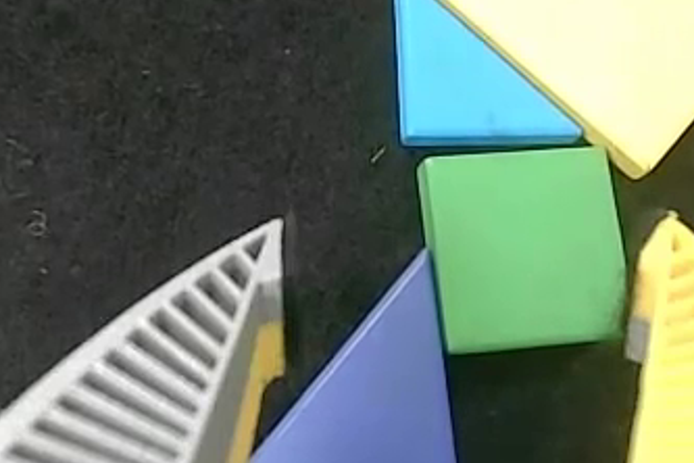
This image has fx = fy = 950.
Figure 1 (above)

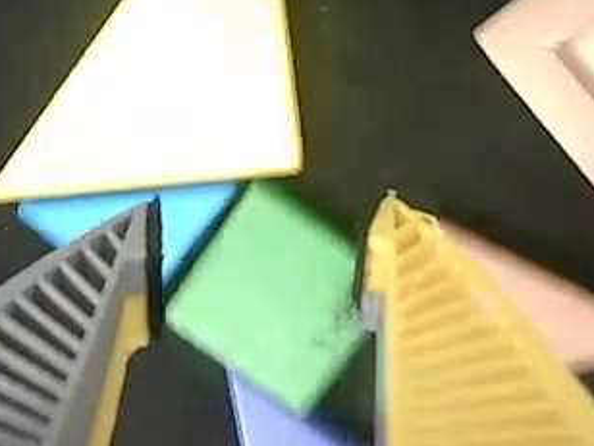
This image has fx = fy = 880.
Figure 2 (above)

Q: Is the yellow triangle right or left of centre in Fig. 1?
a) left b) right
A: b
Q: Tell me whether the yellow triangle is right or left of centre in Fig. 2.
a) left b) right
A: a
